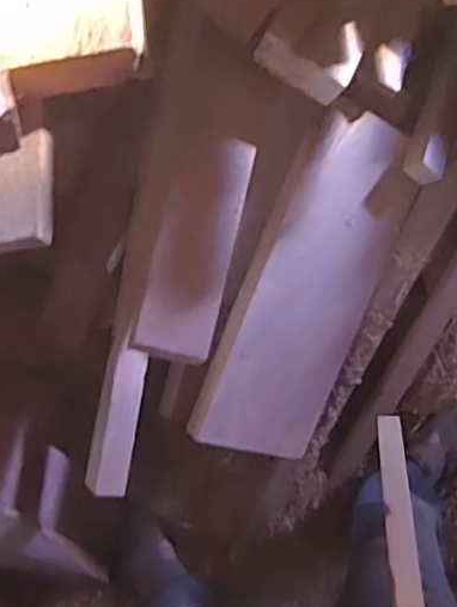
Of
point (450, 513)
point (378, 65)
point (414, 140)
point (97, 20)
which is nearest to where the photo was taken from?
point (97, 20)

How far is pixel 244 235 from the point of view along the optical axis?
101.8 centimetres

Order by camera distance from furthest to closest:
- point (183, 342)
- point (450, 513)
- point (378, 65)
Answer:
point (450, 513), point (378, 65), point (183, 342)

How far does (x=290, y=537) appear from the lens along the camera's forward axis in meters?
1.26

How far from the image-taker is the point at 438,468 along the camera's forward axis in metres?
1.20

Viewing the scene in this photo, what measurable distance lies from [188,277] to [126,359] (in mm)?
194

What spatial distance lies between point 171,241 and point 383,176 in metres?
0.37

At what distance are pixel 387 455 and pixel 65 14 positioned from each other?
616mm

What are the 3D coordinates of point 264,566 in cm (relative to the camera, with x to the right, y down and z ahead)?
(6.8, 49.4, 126.4)

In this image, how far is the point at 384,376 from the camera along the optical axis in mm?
1188

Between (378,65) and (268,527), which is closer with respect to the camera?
(378,65)

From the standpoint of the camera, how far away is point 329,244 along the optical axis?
1036 millimetres

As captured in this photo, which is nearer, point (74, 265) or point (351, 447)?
point (74, 265)

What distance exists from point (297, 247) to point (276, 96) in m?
0.21

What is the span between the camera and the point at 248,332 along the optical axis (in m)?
1.03

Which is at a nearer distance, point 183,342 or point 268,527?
point 183,342

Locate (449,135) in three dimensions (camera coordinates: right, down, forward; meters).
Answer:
(0.332, -0.251, 1.040)

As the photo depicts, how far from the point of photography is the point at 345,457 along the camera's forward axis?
1237 mm

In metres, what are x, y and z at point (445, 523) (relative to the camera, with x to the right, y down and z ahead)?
(0.401, 0.407, 1.224)

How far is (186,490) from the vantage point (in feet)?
4.19

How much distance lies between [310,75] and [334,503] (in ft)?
2.47

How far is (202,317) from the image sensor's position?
84.9cm

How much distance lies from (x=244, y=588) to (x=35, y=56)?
0.97 metres
